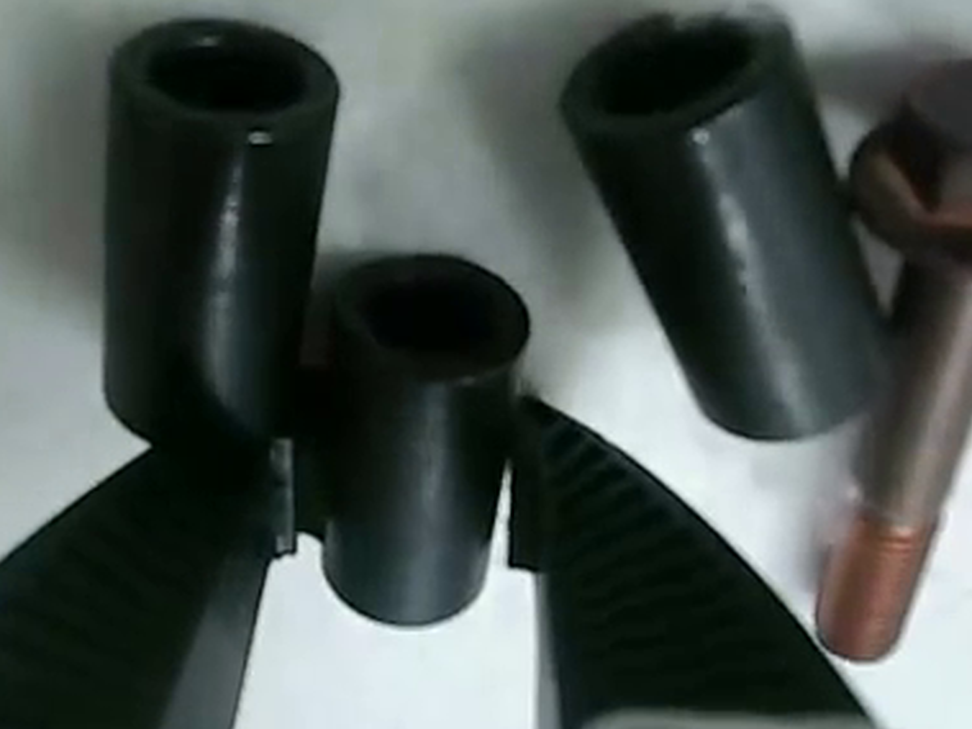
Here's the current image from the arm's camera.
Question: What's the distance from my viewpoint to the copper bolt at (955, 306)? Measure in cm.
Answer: 10.0

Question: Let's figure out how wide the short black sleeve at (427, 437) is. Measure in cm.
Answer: 1.8

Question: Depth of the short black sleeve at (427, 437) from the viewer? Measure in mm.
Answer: 106

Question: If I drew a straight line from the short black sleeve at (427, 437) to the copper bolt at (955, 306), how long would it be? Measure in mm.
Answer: 47

